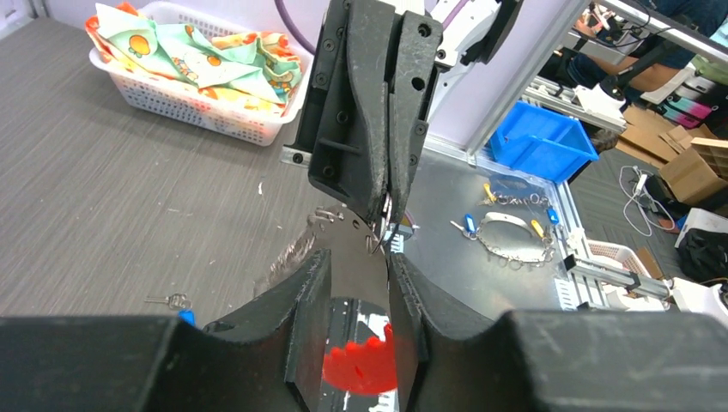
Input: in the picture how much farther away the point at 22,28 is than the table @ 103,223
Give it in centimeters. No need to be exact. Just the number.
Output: 19
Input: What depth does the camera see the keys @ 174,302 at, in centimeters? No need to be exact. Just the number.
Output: 51
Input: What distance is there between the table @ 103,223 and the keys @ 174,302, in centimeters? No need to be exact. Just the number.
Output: 17
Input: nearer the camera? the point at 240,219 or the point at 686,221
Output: point at 240,219
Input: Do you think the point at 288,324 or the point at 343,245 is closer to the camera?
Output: point at 288,324
